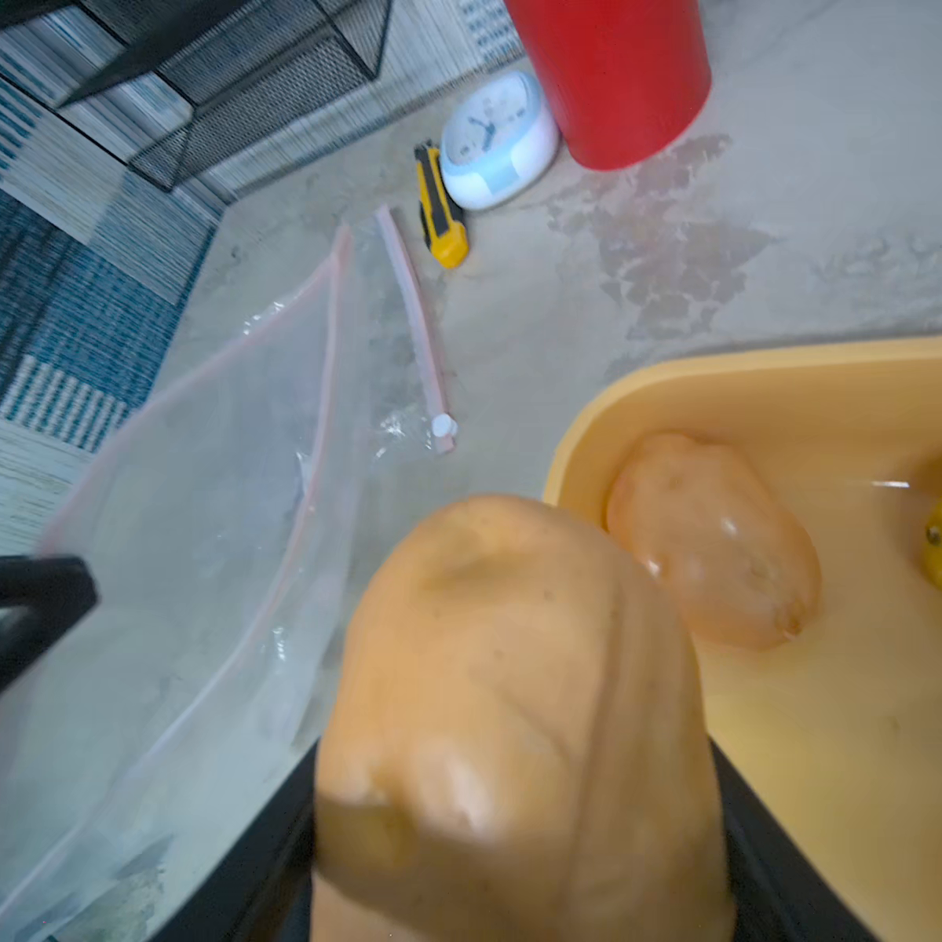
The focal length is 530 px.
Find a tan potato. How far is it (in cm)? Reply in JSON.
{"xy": [515, 702], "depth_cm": 6.9}
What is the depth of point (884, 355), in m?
0.19
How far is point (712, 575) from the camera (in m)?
0.20
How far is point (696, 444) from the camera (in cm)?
23.0
